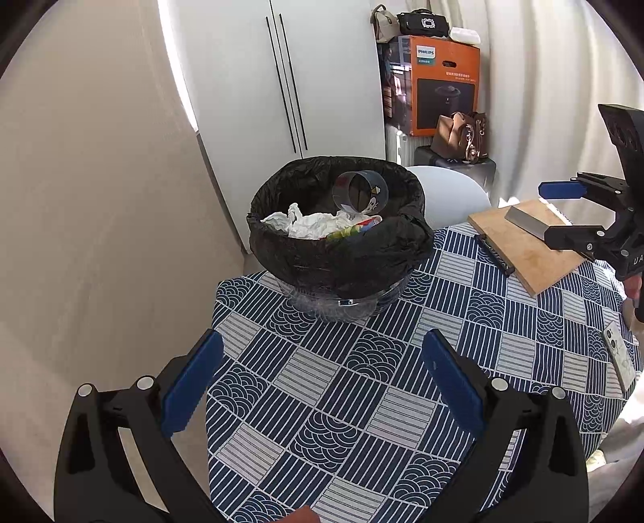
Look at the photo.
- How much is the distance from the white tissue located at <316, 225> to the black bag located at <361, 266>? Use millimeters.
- approx. 110mm
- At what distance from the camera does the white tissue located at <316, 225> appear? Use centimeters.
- approx. 33.5cm
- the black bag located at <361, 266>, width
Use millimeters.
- approx. 208mm
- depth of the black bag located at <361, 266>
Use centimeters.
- approx. 25.0cm
